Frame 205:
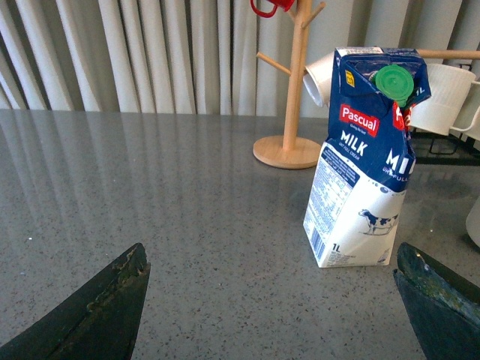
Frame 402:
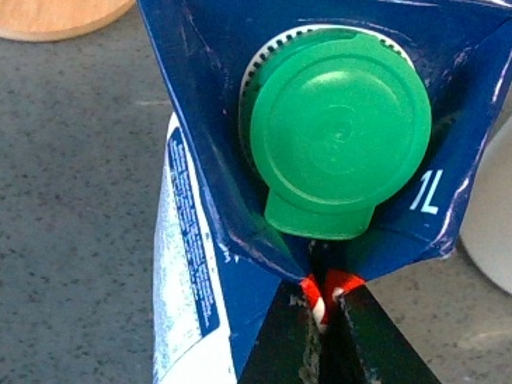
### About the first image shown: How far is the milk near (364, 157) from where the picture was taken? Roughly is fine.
The milk near (364, 157) sits about 254 mm away.

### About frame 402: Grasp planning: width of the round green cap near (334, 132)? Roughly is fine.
Maybe 30 mm.

